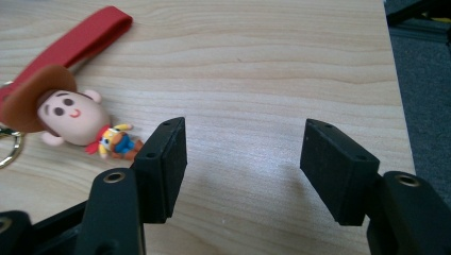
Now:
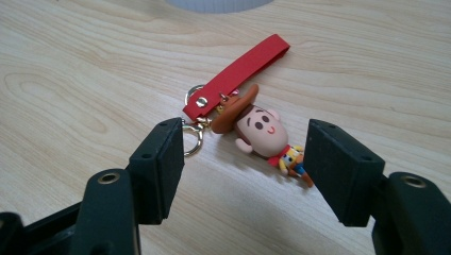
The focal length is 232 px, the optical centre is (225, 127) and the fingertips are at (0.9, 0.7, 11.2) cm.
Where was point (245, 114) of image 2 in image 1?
[43, 101]
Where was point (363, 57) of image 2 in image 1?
[214, 14]
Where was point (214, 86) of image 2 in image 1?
[25, 78]
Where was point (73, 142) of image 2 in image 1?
out of view
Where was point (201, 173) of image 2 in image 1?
[18, 183]
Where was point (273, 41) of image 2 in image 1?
[108, 14]
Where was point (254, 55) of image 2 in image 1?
[82, 32]
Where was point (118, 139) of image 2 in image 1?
out of view
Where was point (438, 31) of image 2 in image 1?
out of view
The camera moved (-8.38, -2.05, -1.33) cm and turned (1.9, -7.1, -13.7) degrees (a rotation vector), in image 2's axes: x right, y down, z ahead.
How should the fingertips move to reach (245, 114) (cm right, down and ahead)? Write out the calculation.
Match in image 1: (43, 101)
Lens distortion: small
Without the rotation = (43, 101) rotated by (-1.9, 7.1, 13.7) degrees = (95, 75)
Parallax in x = 95 - 245 = -150 px
Pixels from centre = 95 - 225 = -130 px
Depth = (focal length × move right - pixels from centre × move ahead) / parallax = (232 × (-8.38) - (-130) × (-1.33)) / (-150) = (-1944.16 - 172.9) / (-150) = -2117.06 / (-150) = 14.1 cm
Right of the camera = (x - centre x) × depth / focal length = (245 - 225) × 14.1 / 232 = 1.2 cm
Down from the camera = (y - centre y) × depth / focal length = (114 - 127) × 14.1 / 232 = -0.8 cm
From the fingertips = (right, down, depth) - fingertips = (1.2, -0.8, 14.1) - (0.9, 0.7, 11.2) = (0.3, -1.5, 2.9) cm
Would the fingertips close on that exact spot? no
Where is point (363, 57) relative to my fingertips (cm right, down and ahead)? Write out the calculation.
Match in image 1: (214, 14)
Lens distortion: small
Without the rotation = (214, 14) rotated by (-1.9, 7.1, 13.7) degrees = (269, 26)
Parallax in x = 269 - 363 = -94 px
Pixels from centre = 269 - 225 = 44 px
Depth = (focal length × move right - pixels from centre × move ahead) / parallax = (232 × (-8.38) - 44 × (-1.33)) / (-94) = (-1944.16 - (-58.52)) / (-94) = -1885.64 / (-94) = 20.1 cm
Right of the camera = (x - centre x) × depth / focal length = (363 - 225) × 20.1 / 232 = 12.0 cm
Down from the camera = (y - centre y) × depth / focal length = (57 - 127) × 20.1 / 232 = -6.1 cm
From the fingertips = (right, down, depth) - fingertips = (12.0, -6.1, 20.1) - (0.9, 0.7, 11.2) = (11.1, -6.8, 8.9) cm
Would the fingertips close on that exact spot? no
